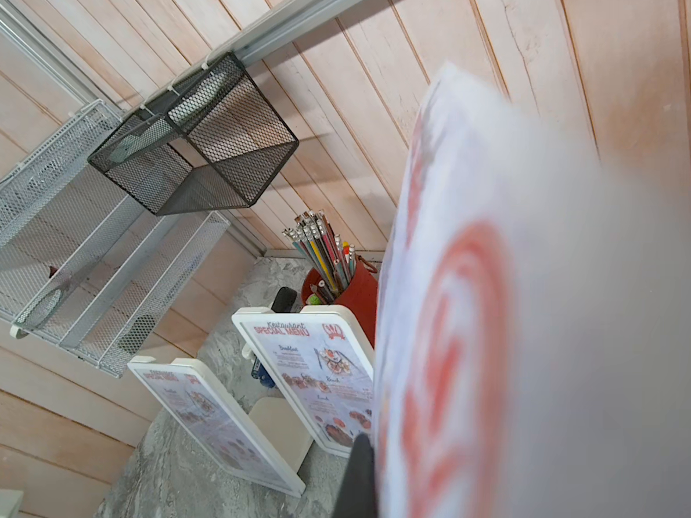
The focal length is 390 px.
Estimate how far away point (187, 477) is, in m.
0.64
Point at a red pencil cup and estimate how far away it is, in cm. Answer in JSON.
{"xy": [359, 297], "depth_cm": 50.7}
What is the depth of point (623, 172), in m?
0.39
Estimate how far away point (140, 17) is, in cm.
54.1
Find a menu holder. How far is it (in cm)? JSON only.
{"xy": [258, 444], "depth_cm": 44.5}
